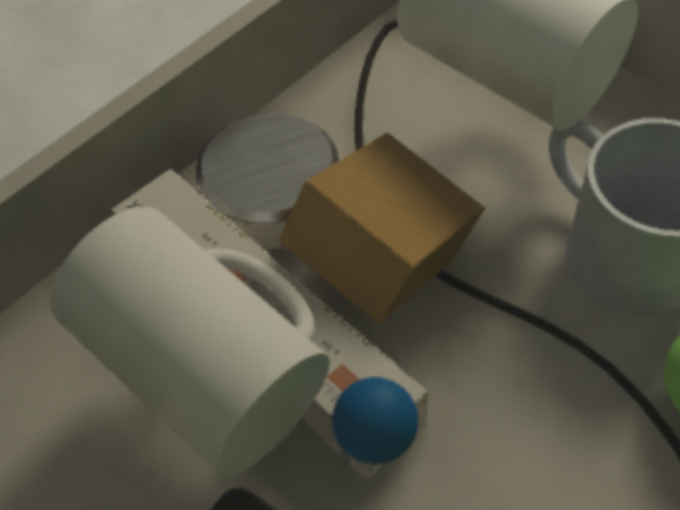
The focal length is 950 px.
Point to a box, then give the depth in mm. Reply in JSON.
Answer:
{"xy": [379, 224], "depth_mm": 479}

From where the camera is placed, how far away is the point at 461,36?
0.501 meters

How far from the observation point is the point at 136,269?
1.380ft

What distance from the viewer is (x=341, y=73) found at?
25.52 inches

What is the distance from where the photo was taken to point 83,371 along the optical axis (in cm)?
52.1

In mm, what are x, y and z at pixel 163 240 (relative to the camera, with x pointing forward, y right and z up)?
(435, -81, 7)

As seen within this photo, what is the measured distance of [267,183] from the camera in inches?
21.59

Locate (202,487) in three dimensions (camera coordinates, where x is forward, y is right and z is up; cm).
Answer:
(47.8, -7.0, -11.8)

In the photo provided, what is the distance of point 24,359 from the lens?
0.527 m

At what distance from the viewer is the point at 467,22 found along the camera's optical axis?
19.50 inches

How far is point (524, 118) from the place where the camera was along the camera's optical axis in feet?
2.024

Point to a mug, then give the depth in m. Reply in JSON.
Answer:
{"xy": [516, 20], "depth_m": 0.480}
